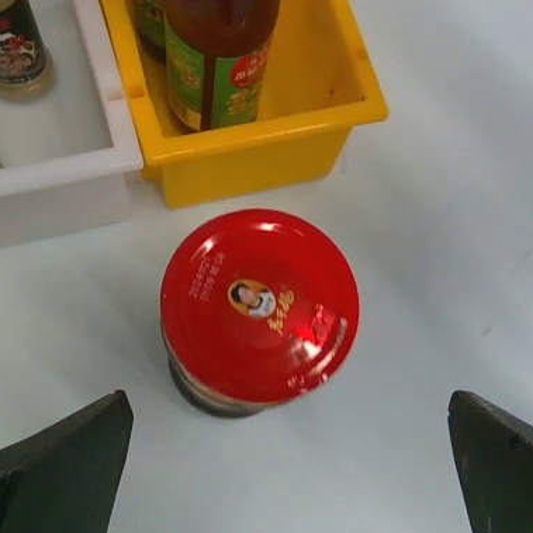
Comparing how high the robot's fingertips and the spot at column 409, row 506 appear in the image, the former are higher.
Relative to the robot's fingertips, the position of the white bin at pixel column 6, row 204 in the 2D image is higher.
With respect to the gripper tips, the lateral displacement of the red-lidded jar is 0.009 m left.
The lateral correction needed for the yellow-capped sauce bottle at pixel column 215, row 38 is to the left.
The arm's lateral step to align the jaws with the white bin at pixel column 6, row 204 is 0.130 m left.
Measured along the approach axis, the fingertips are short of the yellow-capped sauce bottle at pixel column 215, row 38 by 0.174 m.
